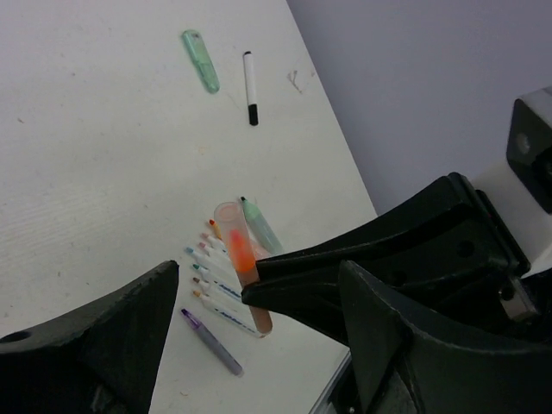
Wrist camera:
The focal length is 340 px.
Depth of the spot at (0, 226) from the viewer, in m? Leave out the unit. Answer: 0.263
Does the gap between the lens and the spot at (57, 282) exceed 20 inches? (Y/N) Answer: N
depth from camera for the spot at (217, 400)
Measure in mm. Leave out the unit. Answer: 358
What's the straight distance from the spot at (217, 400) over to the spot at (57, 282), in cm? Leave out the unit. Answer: 20.3
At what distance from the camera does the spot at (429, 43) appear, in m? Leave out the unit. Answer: 0.595
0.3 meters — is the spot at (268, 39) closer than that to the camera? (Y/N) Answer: N
